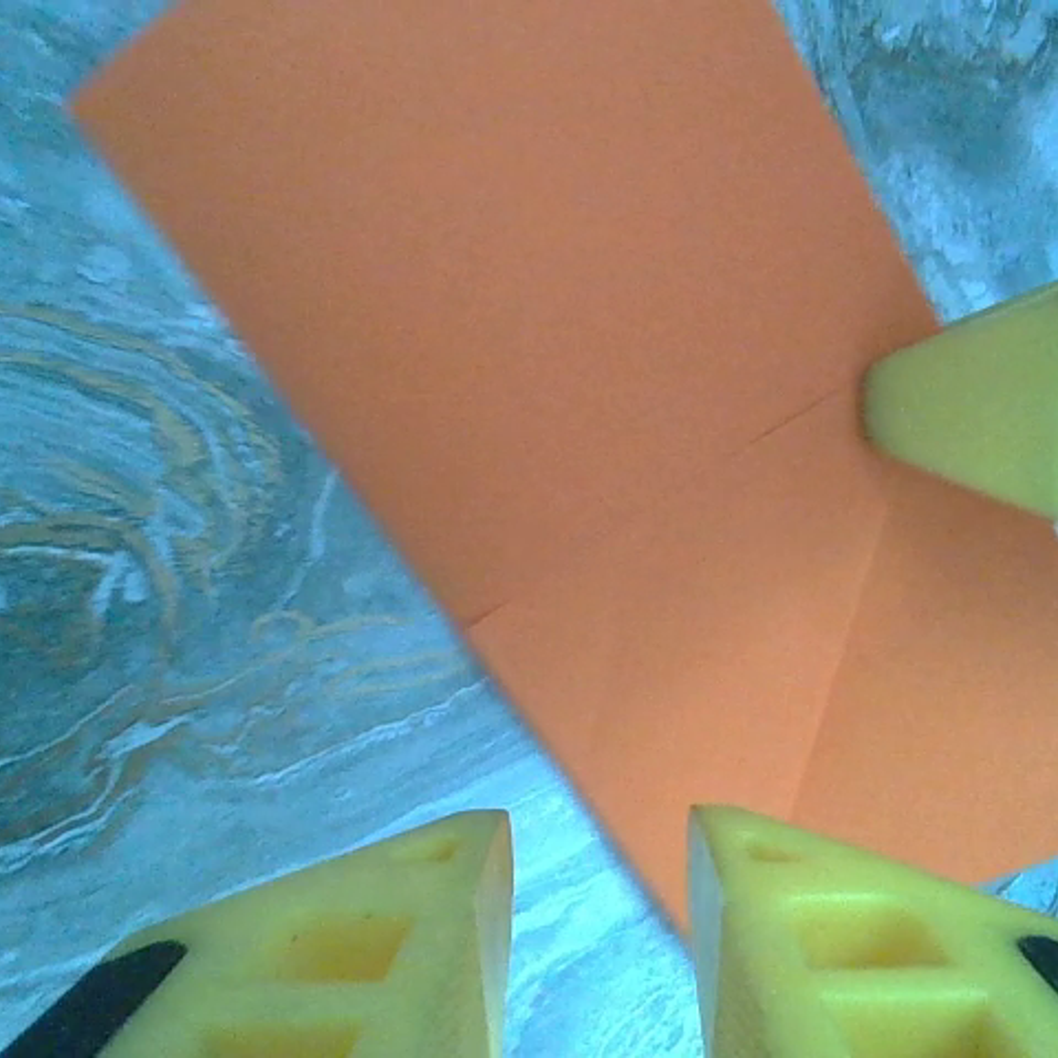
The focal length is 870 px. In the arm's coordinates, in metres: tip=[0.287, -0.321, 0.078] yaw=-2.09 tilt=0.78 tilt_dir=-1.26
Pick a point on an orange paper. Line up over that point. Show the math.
Orange paper: pixel (556, 258)
Where the gripper would land: (388, 768)
Gap right in the image ~ 0.017 m
Gap up in the image ~ 0.083 m
Image right, in the arm's axes = (cos(yaw), sin(yaw)) = (cos(-2.09), sin(-2.09)) = (-0.496, -0.868)
Image up, in the arm's axes = (-sin(yaw), cos(yaw)) = (0.868, -0.496)
Move = gap right * image right + gap up * image up = 0.017 * (-0.496, -0.868) + 0.083 * (0.868, -0.496) = (0.064, -0.056) m
Target = tip + move = (0.287, -0.321) + (0.064, -0.056) = (0.351, -0.377) m
Distance to move = sqrt(0.064**2 + (-0.056)**2) = 0.085 m
Lined up before the move (within 0.02 m)? 0.085 >= 0.02, so no
